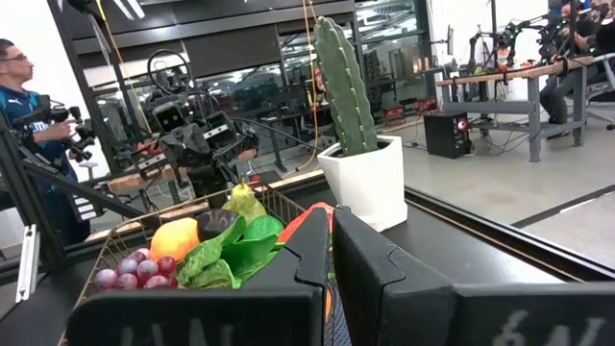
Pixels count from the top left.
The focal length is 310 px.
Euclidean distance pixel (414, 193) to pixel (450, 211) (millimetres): 93
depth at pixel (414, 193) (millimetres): 592
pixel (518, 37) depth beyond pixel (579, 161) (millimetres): 745
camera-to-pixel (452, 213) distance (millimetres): 500
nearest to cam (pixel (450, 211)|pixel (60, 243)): pixel (450, 211)
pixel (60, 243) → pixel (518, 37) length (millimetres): 4293
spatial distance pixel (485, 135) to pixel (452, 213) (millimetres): 3791
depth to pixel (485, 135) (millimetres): 3720
